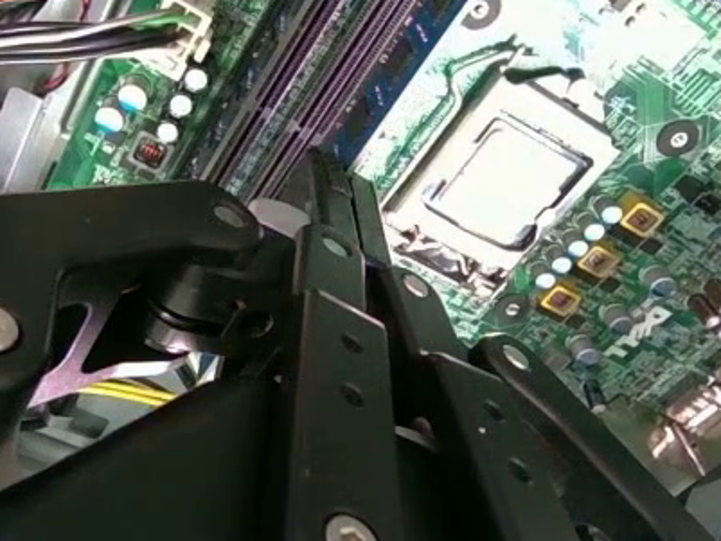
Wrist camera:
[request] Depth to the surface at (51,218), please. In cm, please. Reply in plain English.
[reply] Along the camera's viewing axis, the surface at (51,218) is 8.8 cm out.
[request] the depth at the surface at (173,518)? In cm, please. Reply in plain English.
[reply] The surface at (173,518) appears at a camera distance of 6.6 cm.
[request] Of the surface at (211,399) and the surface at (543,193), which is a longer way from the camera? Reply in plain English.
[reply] Seen from the camera, of the surface at (211,399) and the surface at (543,193) the further one is the surface at (543,193).
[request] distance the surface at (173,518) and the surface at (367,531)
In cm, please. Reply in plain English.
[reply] Going straight from the surface at (173,518) to the surface at (367,531) covers 1.8 cm.
